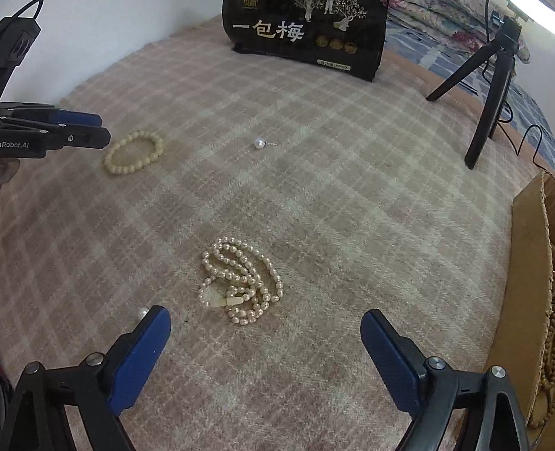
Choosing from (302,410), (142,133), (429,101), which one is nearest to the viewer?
(302,410)

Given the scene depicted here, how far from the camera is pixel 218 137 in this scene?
0.21 meters

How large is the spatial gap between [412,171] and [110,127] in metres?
0.32

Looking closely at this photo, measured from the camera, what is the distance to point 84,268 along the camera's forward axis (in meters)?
0.15

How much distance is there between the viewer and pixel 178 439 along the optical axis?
94mm

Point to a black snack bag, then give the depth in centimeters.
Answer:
(302, 24), 26.0 centimeters

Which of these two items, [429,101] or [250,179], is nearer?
[250,179]

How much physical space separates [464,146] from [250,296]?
30.1cm

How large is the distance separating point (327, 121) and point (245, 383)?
227mm

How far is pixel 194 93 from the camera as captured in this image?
253 millimetres

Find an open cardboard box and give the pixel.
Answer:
[527, 264]

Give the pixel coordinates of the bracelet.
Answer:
(133, 152)

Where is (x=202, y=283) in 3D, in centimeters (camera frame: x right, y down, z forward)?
(-4.5, 3.5, 14.4)

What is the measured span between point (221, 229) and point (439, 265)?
0.16 m

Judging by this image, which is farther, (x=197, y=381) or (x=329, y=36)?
(x=329, y=36)

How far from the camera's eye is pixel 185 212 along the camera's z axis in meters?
0.17

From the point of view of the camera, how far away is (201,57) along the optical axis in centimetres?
31.4

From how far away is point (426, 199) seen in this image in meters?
0.18

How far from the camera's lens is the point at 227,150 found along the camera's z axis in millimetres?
201

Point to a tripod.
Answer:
(494, 97)

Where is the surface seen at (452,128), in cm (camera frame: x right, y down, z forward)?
(22.9, -12.9, 25.1)
